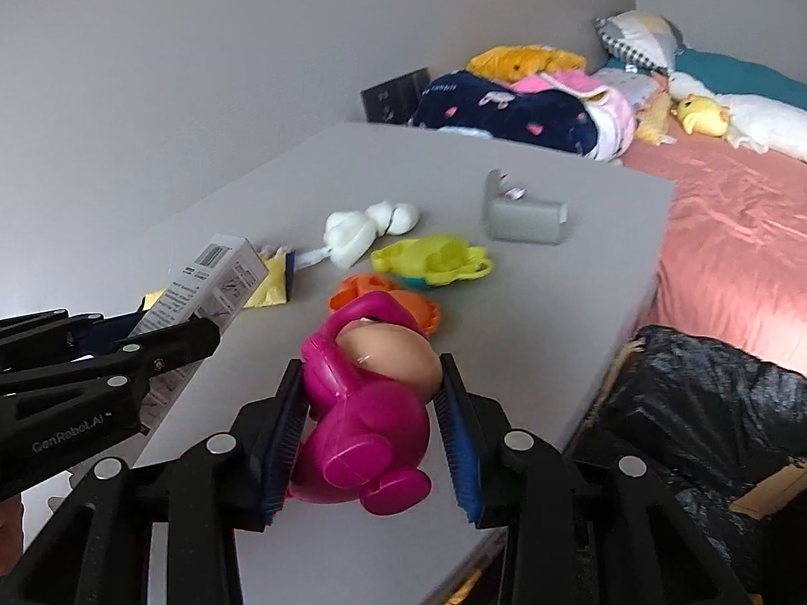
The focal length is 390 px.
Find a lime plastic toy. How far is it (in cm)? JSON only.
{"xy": [433, 259], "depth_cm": 22.8}
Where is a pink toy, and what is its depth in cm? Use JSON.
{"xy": [366, 446], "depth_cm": 7.9}
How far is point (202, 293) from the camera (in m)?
0.160
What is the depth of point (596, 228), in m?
0.261
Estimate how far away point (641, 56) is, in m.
1.158
